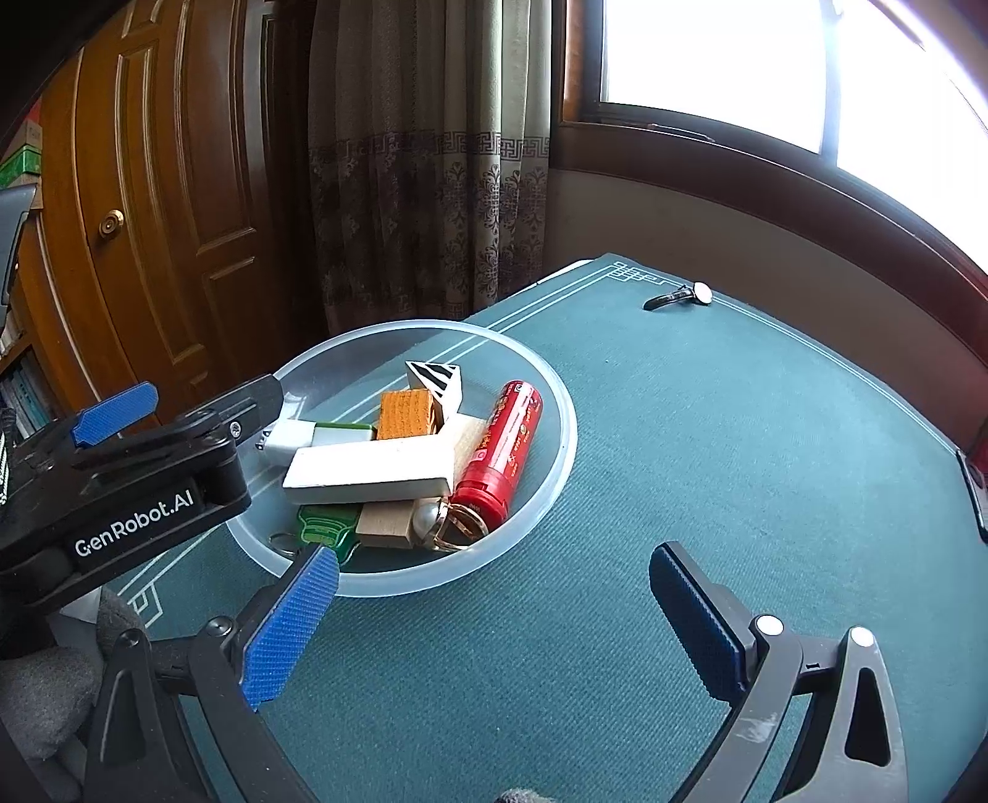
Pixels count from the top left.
Looking at the picture, what's the actual width of the red canister in metres? Roughly is fine. Tell me briefly.
Around 0.03 metres across.
From the camera, how far is the wooden block @ (406, 411) in metres? Roughly is fine. Answer in a sentence.
The wooden block @ (406, 411) sits about 0.21 metres away.
Which has the larger distance to the camera, the red canister or the bowl? Answer in a sentence.
I'd go with the bowl.
